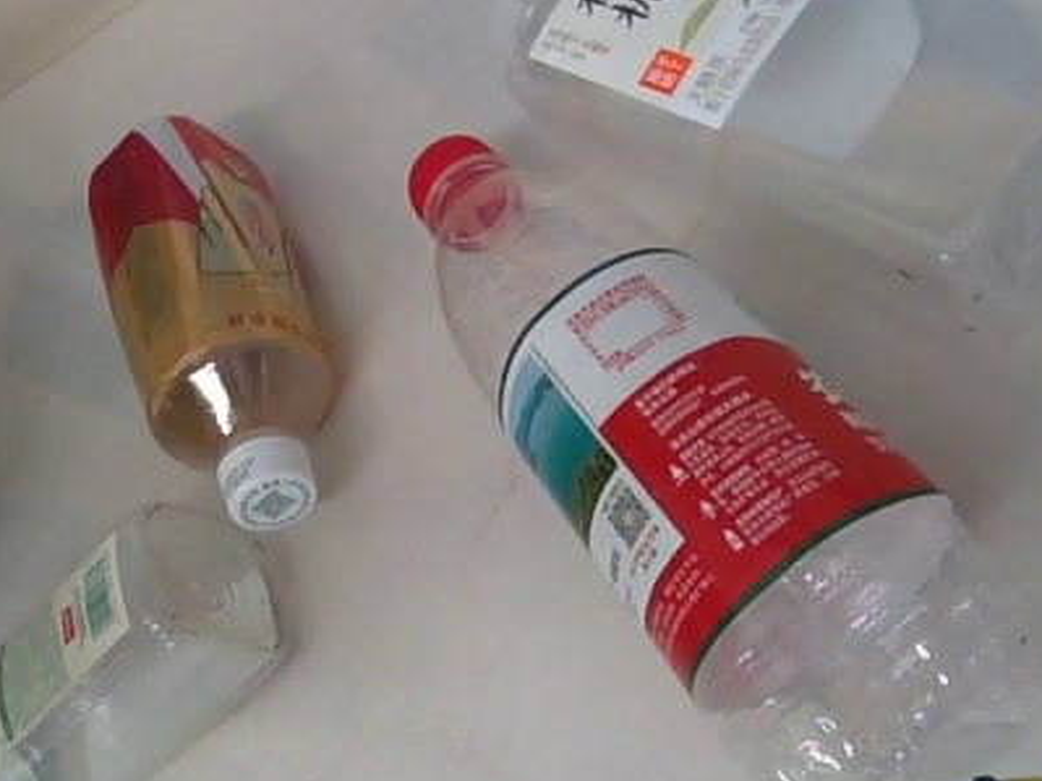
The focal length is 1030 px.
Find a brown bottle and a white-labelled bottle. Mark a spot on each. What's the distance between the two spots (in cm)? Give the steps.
Brown bottle: pixel (212, 312), depth: about 34.5 cm
White-labelled bottle: pixel (808, 586), depth: about 19.0 cm
Offset across the image: about 16.2 cm
Depth offset = 34.5 - 19.0 = 15.5 cm
Distance = sqrt(offset across the image^2 + depth offset^2) = sqrt(16.2^2 + 15.5^2) = 22.4 cm
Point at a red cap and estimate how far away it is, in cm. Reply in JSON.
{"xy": [450, 150], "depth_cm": 31.8}
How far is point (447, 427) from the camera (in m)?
0.34
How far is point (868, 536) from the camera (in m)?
0.19
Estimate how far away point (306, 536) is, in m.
0.37
